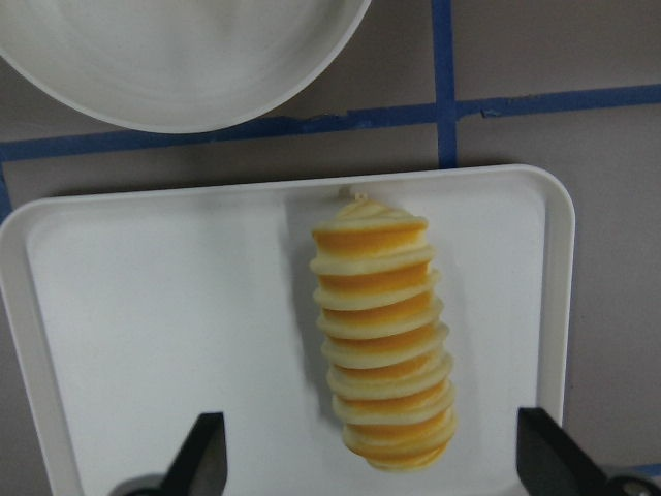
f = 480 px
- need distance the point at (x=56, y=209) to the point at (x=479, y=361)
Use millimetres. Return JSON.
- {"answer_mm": 252}
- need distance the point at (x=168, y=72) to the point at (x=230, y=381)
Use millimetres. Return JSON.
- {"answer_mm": 174}
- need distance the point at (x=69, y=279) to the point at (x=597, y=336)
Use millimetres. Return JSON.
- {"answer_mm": 307}
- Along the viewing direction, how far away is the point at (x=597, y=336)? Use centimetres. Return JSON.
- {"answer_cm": 28.6}
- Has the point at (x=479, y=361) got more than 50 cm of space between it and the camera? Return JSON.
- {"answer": false}
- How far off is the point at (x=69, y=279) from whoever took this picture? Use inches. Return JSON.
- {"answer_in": 10.5}
